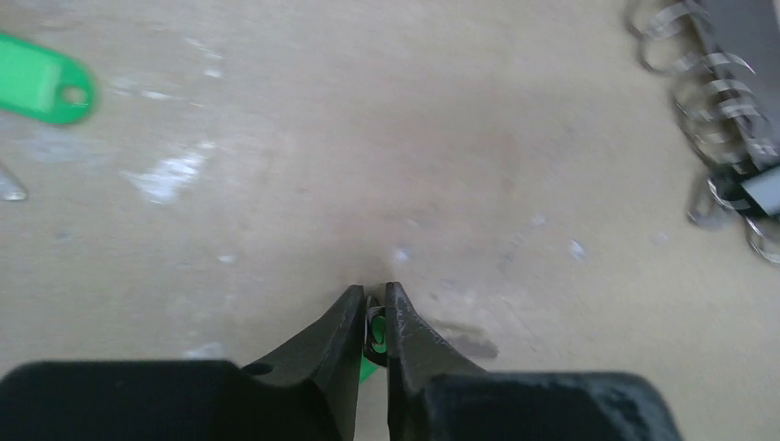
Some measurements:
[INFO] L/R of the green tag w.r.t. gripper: Left
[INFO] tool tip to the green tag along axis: 3.3 centimetres
